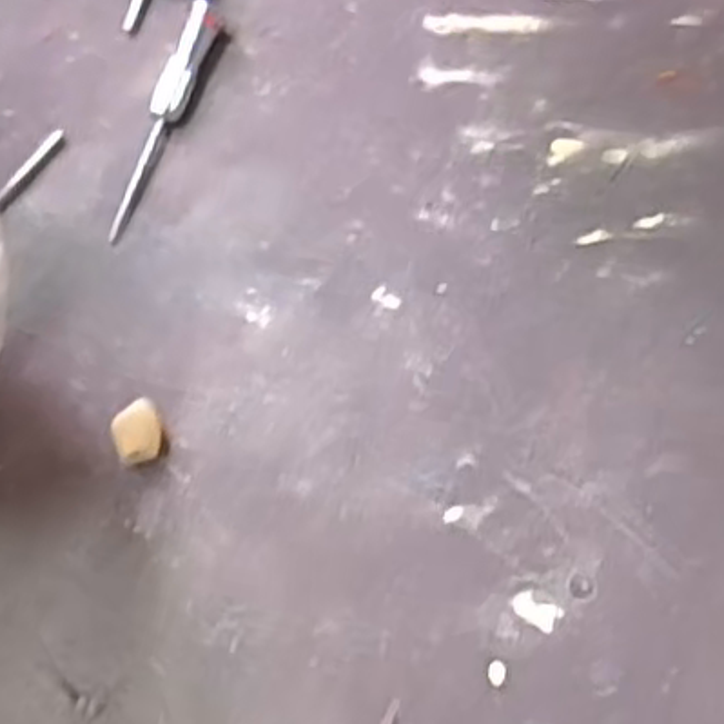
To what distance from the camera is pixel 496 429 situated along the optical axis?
237mm

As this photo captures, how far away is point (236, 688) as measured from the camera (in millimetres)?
224

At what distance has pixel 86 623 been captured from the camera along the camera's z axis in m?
0.229

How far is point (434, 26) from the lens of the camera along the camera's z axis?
0.883 ft

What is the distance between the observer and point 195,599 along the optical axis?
230 millimetres

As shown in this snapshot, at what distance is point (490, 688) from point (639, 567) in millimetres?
36

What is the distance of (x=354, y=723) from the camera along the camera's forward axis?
0.220 m

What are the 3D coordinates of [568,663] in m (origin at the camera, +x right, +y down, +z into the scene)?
(0.039, 0.055, 0.222)

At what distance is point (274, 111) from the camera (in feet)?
0.866

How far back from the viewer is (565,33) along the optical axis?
26.7cm

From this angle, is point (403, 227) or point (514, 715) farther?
point (403, 227)

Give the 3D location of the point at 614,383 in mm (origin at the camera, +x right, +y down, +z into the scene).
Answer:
(53, 4, 239)

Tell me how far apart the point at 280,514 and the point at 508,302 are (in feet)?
0.211

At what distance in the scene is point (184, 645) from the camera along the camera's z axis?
0.227m

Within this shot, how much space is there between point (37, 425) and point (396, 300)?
7.7 cm

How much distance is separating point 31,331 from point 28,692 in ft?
0.230

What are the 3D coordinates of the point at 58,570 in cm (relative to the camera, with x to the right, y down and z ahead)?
(-5.7, 3.9, 23.3)

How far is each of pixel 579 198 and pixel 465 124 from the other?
1.25 inches

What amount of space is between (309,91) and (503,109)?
4.6 cm

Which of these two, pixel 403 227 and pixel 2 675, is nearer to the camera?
pixel 2 675

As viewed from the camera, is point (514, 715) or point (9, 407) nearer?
point (514, 715)
